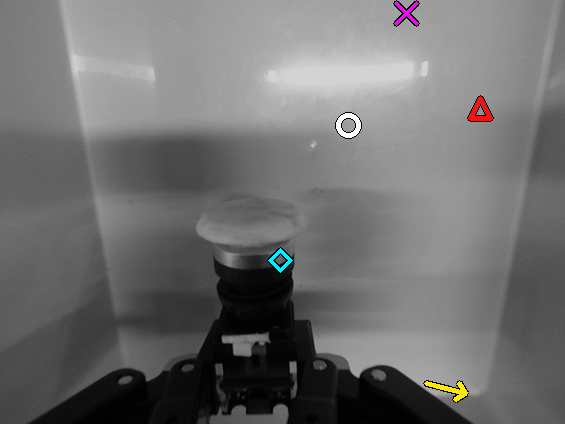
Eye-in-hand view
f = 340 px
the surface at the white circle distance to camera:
6 inches
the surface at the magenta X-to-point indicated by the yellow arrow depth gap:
2 inches
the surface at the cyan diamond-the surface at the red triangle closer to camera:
The surface at the cyan diamond
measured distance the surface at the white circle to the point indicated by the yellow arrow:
7 inches
